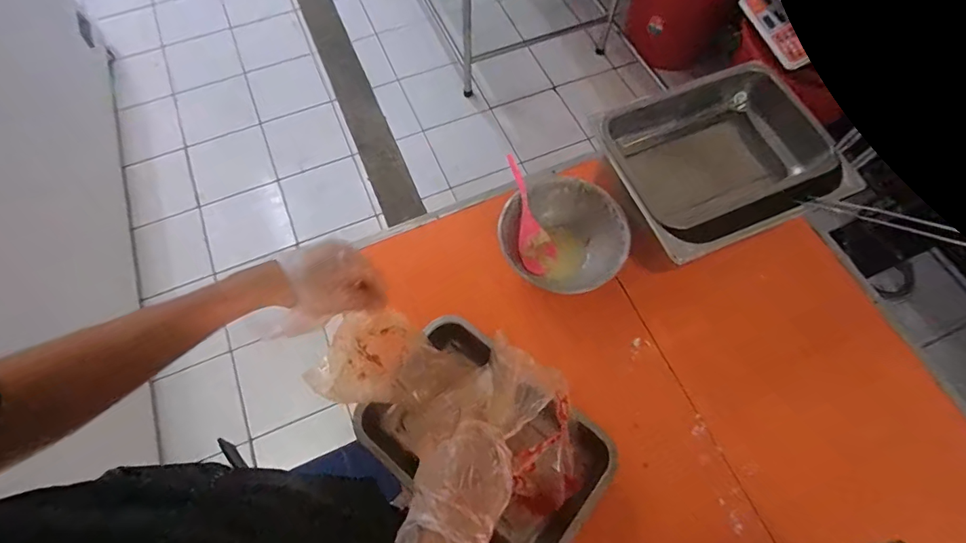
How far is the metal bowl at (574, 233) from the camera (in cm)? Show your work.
Endpoints: (496, 234), (631, 234)
Real size ~ 21.4 cm
Apparent size = 631 - 496 = 135 px
Focal length ~ 460 px
Distance = focal length * real size / apparent size = 460 * 21.4 / 135 = 72.9 cm
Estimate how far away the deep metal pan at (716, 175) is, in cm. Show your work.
Endpoints: (614, 198), (814, 115)
Real size ~ 33.1 cm
Apparent size = sqrt((814 - 614)**2 + (198 - 115)**2) = 217 px
Distance = focal length * real size / apparent size = 460 * 33.1 / 217 = 70.2 cm
